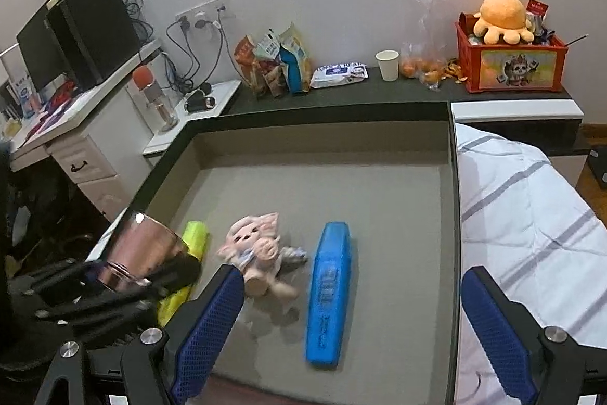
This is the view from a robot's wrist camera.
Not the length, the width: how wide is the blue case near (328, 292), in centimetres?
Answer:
The blue case near (328, 292): about 2.7 centimetres.
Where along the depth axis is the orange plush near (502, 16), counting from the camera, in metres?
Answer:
The orange plush near (502, 16) sits about 0.753 metres away.
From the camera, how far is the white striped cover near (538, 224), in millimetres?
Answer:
That's 221 millimetres.
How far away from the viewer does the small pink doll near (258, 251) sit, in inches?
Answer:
The small pink doll near (258, 251) sits about 7.4 inches away.
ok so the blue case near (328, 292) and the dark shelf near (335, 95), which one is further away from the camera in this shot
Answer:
The dark shelf is the more distant one.
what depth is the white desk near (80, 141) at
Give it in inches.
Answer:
I'd estimate 29.7 inches.
